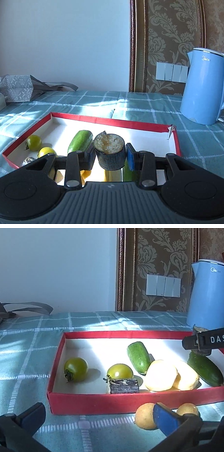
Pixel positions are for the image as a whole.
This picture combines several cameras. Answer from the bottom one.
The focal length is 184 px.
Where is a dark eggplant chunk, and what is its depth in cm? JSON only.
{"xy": [124, 386], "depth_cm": 19.9}
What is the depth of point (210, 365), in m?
0.255
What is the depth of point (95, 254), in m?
0.637
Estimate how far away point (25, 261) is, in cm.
60.4
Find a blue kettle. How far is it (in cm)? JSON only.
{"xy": [214, 295], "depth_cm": 45.0}
